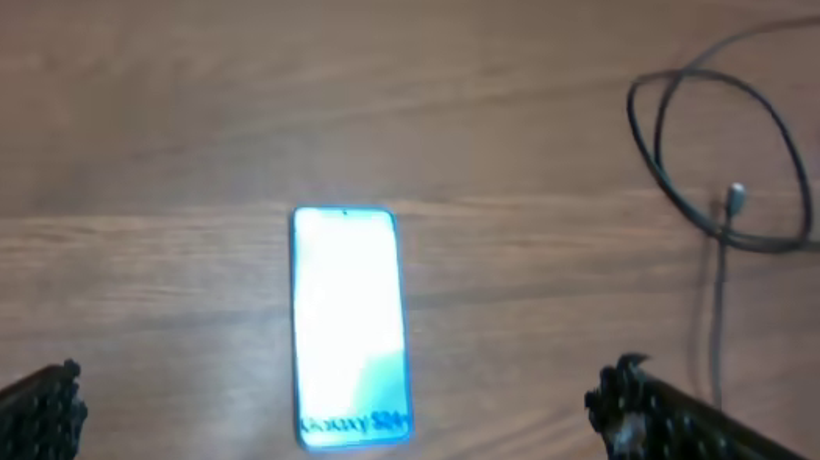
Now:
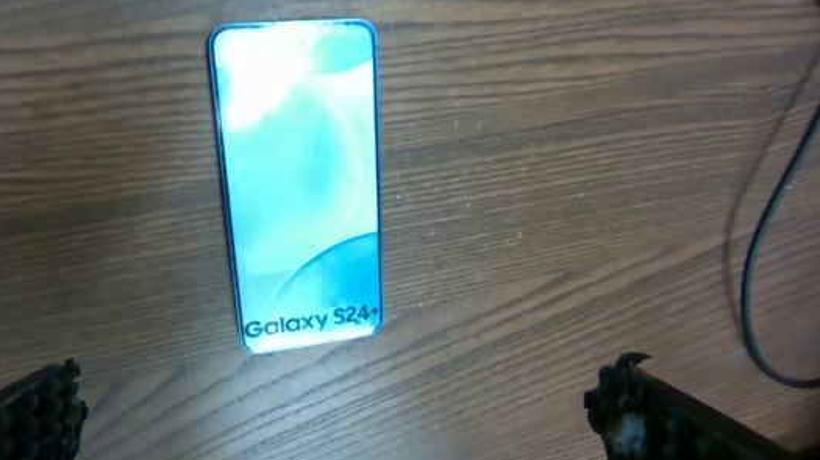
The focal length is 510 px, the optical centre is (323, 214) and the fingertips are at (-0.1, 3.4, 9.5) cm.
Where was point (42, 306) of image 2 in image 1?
[152, 389]
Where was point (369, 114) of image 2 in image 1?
[394, 268]
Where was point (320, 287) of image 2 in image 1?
[361, 393]
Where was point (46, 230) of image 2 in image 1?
[168, 328]
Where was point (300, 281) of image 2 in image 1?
[345, 386]
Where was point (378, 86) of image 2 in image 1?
[399, 251]
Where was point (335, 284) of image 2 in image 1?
[372, 391]
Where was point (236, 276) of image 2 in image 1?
[297, 378]
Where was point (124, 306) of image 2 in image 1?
[210, 397]
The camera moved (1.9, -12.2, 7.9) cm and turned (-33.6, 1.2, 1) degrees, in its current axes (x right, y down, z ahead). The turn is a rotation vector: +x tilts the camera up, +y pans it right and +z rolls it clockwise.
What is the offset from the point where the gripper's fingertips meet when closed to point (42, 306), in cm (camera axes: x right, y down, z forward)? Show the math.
Match in image 1: (152, 389)
Lens distortion: small
Corrected for the turn = (152, 389) rotated by (33.6, -1.2, -1) degrees = (144, 84)
Disparity in y = 84 - 306 = -222 px
Pixels from centre = 84 - 214 = -130 px
Depth = (focal length * move down - pixels from centre * move ahead) / disparity = (510 * (-12.2) - (-130) * 7.9) / (-222) = (-6222 - (-1027)) / (-222) = -5195 / (-222) = 23.4 cm
Right of the camera = (x - centre x) * depth / focal length = (42 - 323) * 23.4 / 510 = -12.9 cm
Down from the camera = (y - centre y) * depth / focal length = (306 - 214) * 23.4 / 510 = 4.2 cm
Offset = (right, down, depth) - fingertips = (-12.9, 4.2, 23.4) - (-0.1, 3.4, 9.5) = (-12.8, 0.8, 13.9) cm
If I closed now, would that point be between the fingertips? no
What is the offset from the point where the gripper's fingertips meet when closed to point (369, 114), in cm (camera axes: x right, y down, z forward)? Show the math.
Match in image 1: (394, 268)
Lens distortion: small
Corrected for the turn = (394, 268) rotated by (33.6, -1.2, -1) degrees = (389, -53)
Disparity in y = -53 - 114 = -167 px
Pixels from centre = -53 - 214 = -267 px
Depth = (focal length * move down - pixels from centre * move ahead) / disparity = (510 * (-12.2) - (-267) * 7.9) / (-167) = (-6222 - (-2109.3)) / (-167) = -4112.7 / (-167) = 24.6 cm
Right of the camera = (x - centre x) * depth / focal length = (369 - 323) * 24.6 / 510 = 2.2 cm
Down from the camera = (y - centre y) * depth / focal length = (114 - 214) * 24.6 / 510 = -4.8 cm
Offset = (right, down, depth) - fingertips = (2.2, -4.8, 24.6) - (-0.1, 3.4, 9.5) = (2.3, -8.2, 15.1) cm
If I closed now, would that point be between the fingertips? no
